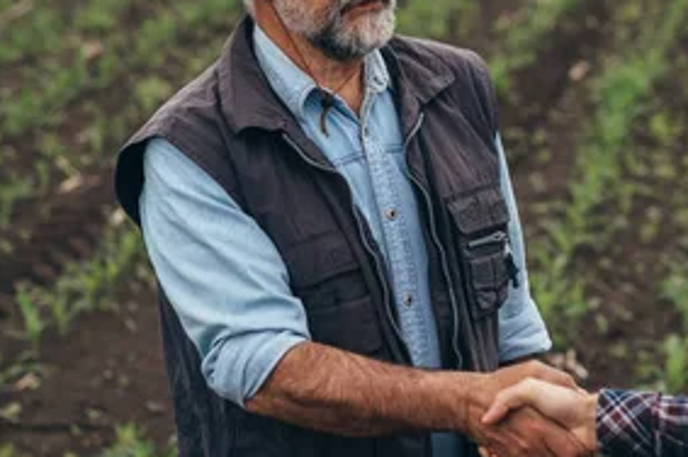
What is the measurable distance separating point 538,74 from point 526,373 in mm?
7157

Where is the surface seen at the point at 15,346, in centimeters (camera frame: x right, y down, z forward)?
(-148, 53, 591)

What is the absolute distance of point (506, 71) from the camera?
30.4 ft

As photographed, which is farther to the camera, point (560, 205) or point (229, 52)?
point (560, 205)

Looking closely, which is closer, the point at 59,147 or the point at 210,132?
the point at 210,132

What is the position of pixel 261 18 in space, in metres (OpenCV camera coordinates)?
(-0.17, -0.43, 2.62)

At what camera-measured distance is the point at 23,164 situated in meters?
7.94

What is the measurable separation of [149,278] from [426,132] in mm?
4098

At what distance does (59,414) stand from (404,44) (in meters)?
3.19

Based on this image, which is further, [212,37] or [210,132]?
[212,37]

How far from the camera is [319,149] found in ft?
8.09

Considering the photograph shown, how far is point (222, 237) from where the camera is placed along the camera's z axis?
2.31 meters

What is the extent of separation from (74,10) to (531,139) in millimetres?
4954

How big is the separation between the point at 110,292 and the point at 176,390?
3.84 m

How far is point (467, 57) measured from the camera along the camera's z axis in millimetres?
2765

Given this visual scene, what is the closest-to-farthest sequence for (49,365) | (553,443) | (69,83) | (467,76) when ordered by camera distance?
(553,443) < (467,76) < (49,365) < (69,83)

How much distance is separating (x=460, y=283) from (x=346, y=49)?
52cm

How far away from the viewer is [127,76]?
951 centimetres

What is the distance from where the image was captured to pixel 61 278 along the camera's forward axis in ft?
21.3

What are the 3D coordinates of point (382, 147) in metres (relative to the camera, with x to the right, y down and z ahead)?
(0.08, -0.16, 2.54)

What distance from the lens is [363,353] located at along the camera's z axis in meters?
2.39

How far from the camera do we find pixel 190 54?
10.0 m

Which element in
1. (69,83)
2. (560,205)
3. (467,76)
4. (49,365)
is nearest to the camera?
(467,76)
